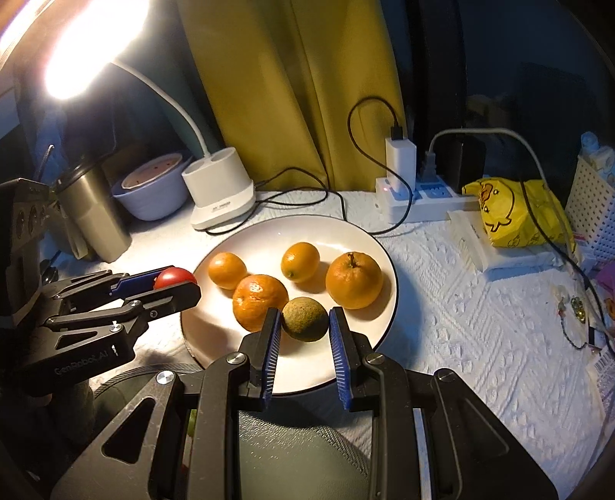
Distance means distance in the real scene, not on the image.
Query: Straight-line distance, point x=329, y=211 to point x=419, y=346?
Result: Approx. 19.8 centimetres.
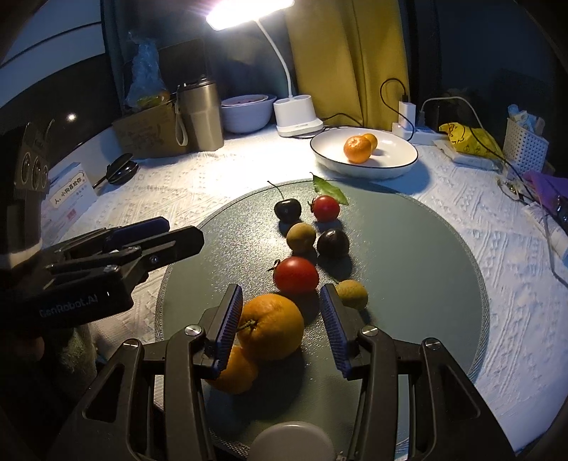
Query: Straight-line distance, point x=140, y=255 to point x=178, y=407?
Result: Approx. 8.2 centimetres.
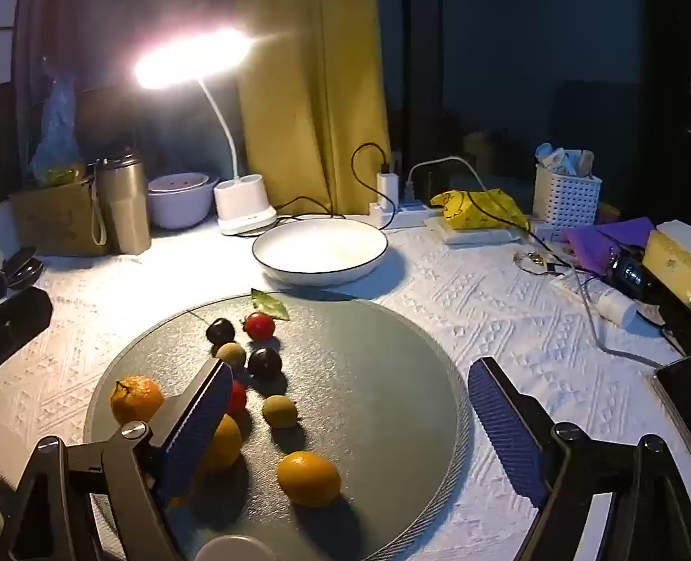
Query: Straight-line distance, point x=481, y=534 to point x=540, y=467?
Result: Approx. 14.2 centimetres.
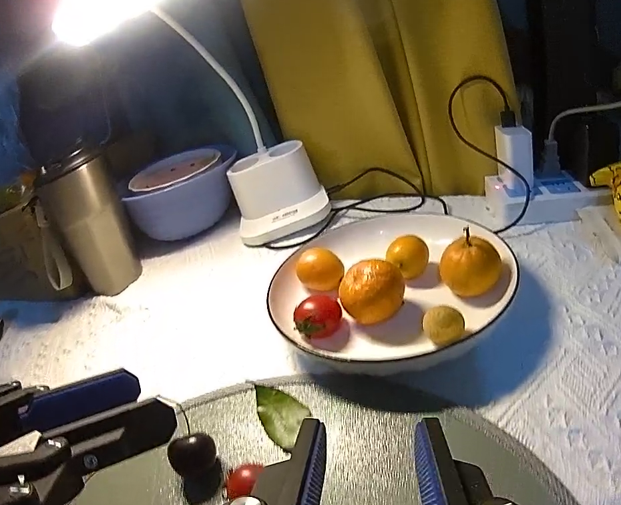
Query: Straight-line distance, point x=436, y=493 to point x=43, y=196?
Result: Approx. 43.1 centimetres.
